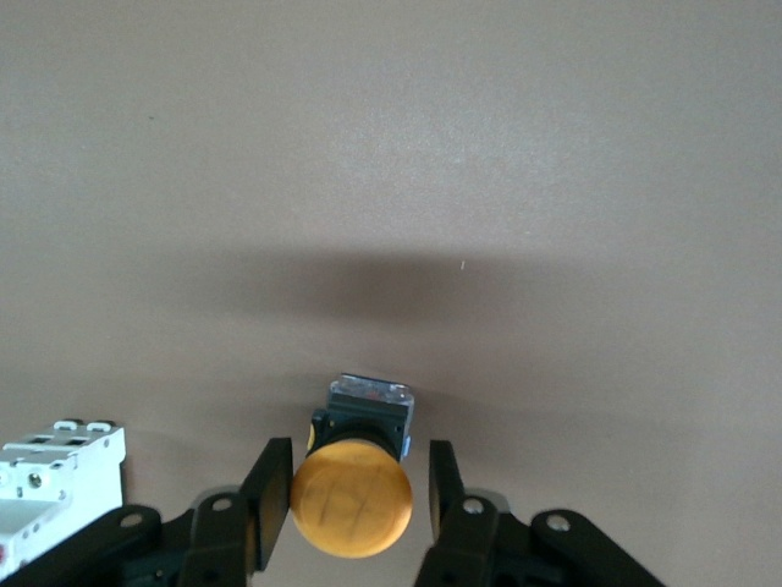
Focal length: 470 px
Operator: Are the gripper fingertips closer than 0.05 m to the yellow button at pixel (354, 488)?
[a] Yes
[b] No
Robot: [a] Yes
